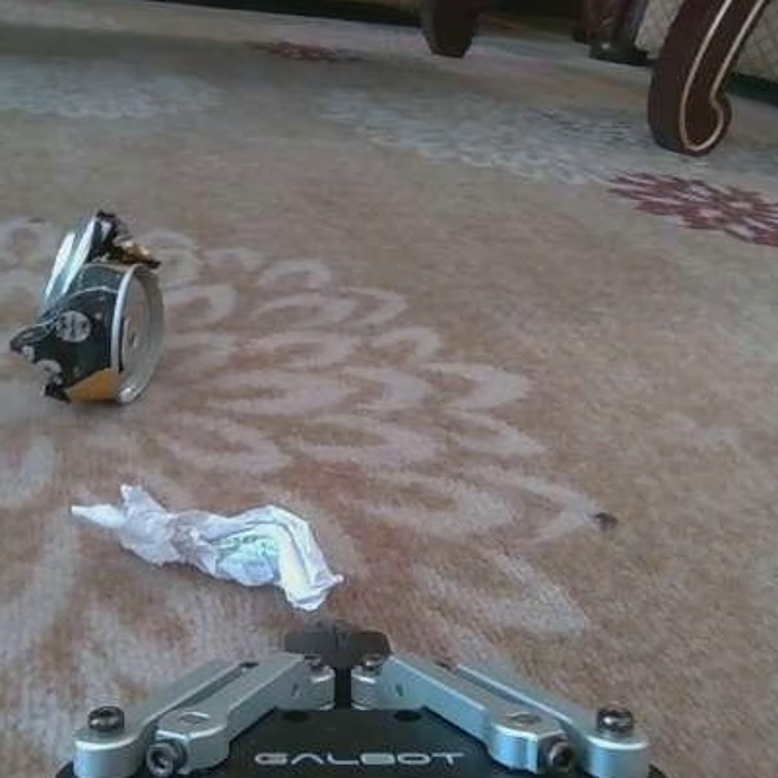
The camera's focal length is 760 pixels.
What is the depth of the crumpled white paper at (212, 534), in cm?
25.1
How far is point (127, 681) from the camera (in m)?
0.197
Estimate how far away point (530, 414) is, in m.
0.337
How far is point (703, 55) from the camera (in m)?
0.834
